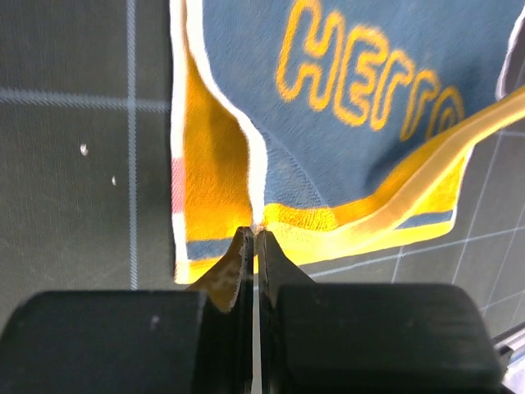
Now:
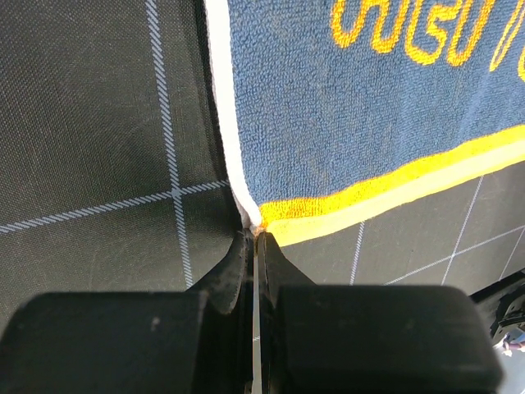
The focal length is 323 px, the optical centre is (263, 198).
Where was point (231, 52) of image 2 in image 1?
[185, 224]
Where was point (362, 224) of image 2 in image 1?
hidden
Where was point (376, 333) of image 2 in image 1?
on the gripper
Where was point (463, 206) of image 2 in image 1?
hidden
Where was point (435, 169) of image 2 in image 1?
hidden
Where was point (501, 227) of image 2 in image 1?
hidden
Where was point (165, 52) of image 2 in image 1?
[138, 223]
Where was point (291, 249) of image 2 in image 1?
hidden
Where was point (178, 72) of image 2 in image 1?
[146, 234]
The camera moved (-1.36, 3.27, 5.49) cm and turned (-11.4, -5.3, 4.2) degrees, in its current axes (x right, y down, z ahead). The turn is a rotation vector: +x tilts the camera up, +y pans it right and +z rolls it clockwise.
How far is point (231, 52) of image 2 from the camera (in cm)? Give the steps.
Match in image 1: (185, 224)
Lens distortion: small
Corrected for the turn = (185, 224) rotated by (11.4, 5.3, -4.2) degrees = (216, 164)
Disparity in y = 164 - 52 = 112 px
Pixels from centre = 164 - 198 = -34 px
Depth = (focal length × move down - pixels from centre × move ahead) / disparity = (323 × 3.27 - (-34) × 5.49) / 112 = (1056.21 - (-186.66)) / 112 = 1242.87 / 112 = 11.1 cm
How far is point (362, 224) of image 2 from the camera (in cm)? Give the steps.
Match in image 1: hidden, so can't triangulate
Depth by eye ≈ 19.2 cm
